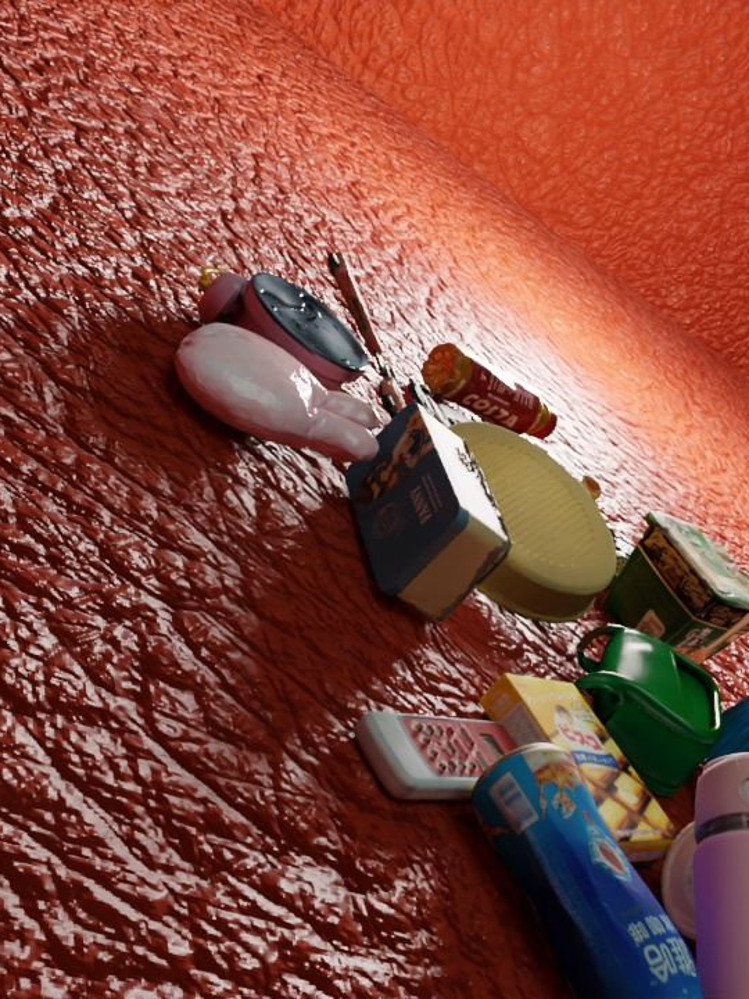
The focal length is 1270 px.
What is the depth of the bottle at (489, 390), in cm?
137.0
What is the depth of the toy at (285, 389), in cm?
93.7
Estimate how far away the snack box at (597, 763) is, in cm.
84.5
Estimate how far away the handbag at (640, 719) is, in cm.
97.8
